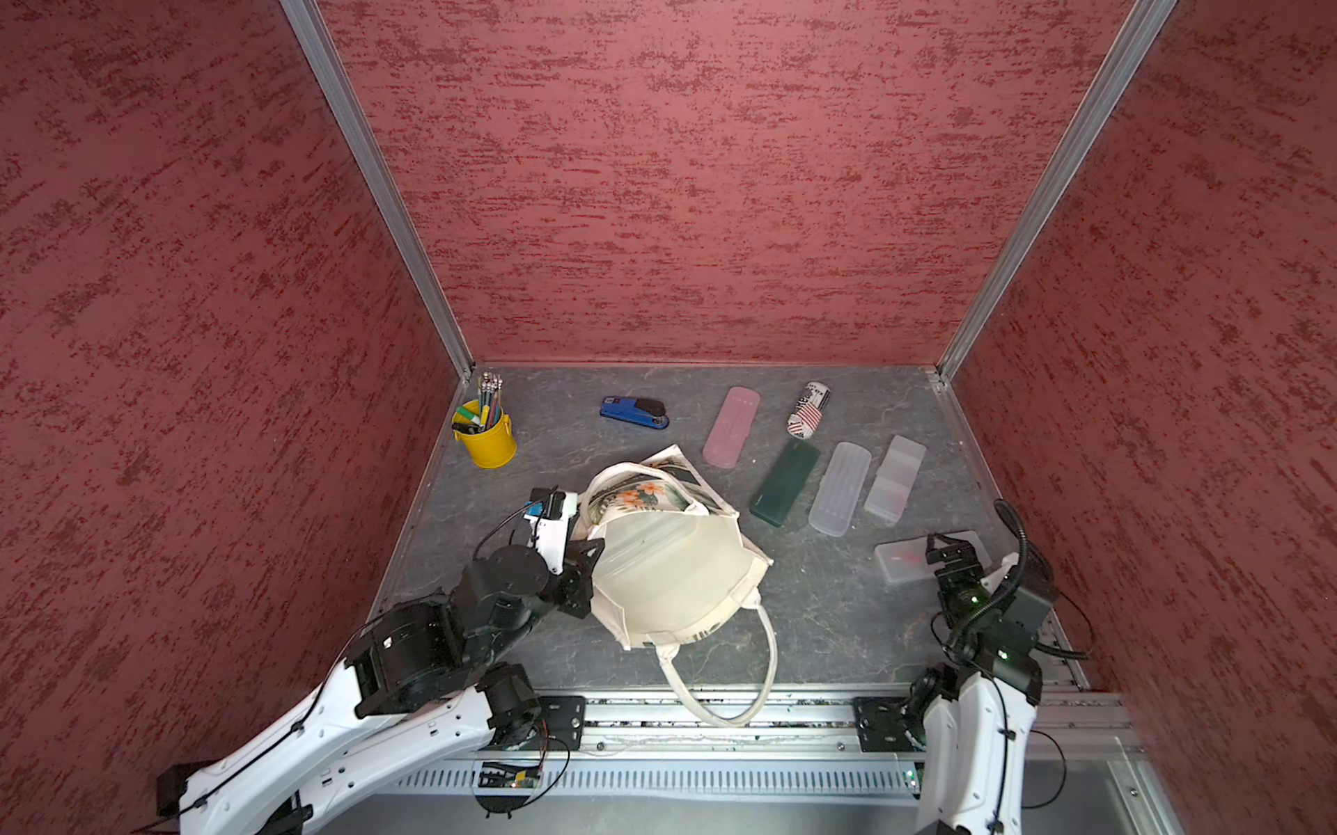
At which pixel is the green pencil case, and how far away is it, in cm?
(787, 480), 103.3 cm
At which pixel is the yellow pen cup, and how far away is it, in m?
(481, 422), 0.986 m
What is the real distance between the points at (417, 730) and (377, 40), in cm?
95.2
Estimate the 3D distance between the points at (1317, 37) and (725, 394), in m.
0.925
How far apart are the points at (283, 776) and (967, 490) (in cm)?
110.6
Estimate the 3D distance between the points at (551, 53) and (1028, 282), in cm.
95.0
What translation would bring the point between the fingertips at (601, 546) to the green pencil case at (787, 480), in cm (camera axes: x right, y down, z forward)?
32.0, -3.9, 36.7
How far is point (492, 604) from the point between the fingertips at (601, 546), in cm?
22.7
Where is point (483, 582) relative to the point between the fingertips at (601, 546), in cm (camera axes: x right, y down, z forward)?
-6.6, -2.8, -22.5
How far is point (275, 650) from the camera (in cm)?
69.4
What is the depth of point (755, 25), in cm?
72.4
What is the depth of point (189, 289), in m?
0.570
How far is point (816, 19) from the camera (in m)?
0.721
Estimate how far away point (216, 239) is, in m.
0.602
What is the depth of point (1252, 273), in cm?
60.1
